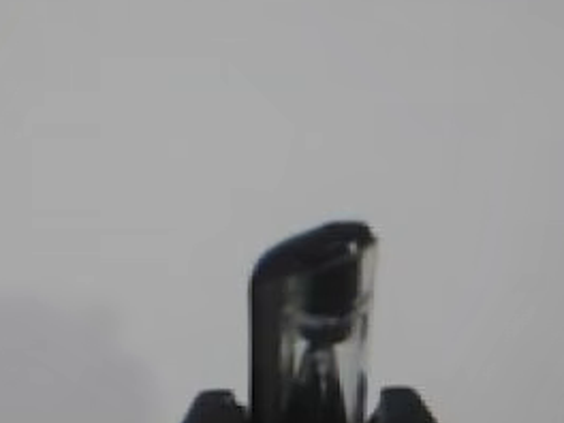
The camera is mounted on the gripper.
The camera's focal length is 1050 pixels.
[request] Find the real distance, not the image one, between the spot at column 216, row 319 and the spot at column 107, row 28. No need to be exact.
[reply] about 176 mm
[request] What's the camera's distance to the spot at column 216, row 319? No need to be exact.
[reply] about 391 mm
[request] farther from camera: the spot at column 178, row 244 or the spot at column 107, row 28?
[reply] the spot at column 107, row 28
[request] From the camera, how far is the spot at column 362, row 174? No need to be exact.
[reply] about 459 mm
[request] Seen from the camera, which is farther off, the spot at column 24, row 7 or the spot at column 43, row 300?
[reply] the spot at column 24, row 7
